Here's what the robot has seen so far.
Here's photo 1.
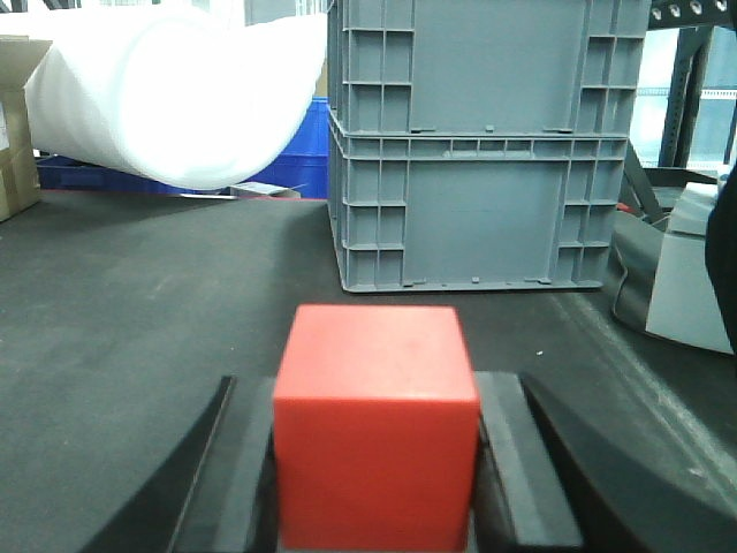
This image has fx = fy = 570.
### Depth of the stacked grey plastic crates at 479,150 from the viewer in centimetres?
About 78.1 cm

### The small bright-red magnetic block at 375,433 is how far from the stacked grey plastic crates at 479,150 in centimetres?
About 72.9 cm

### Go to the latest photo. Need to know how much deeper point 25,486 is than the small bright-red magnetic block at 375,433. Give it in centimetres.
About 35.7 cm

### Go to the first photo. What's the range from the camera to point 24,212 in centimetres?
About 122.4 cm

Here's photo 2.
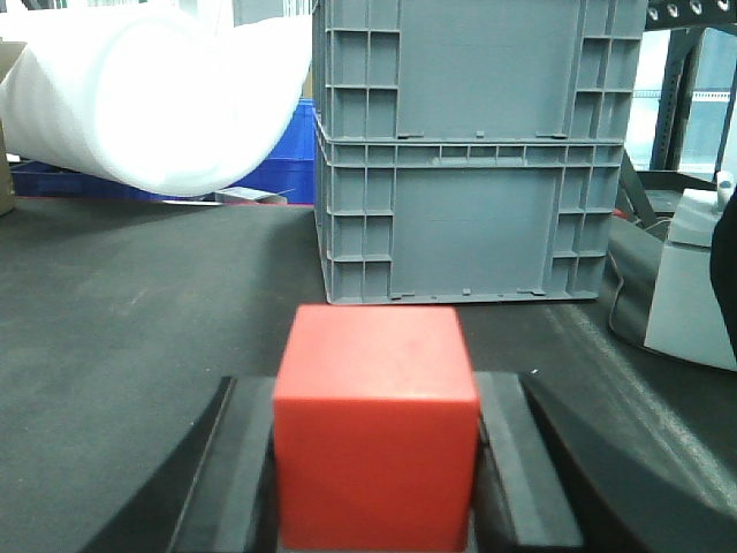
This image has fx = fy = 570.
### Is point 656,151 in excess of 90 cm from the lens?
Yes

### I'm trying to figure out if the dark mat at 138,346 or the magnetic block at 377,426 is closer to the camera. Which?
The magnetic block

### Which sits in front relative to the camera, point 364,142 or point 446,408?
Point 446,408

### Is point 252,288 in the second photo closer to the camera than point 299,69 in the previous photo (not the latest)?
Yes

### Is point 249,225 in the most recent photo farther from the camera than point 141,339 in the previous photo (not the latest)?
Yes

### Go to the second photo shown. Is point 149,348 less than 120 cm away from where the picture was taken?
Yes

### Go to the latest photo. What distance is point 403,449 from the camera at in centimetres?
About 9.1 cm

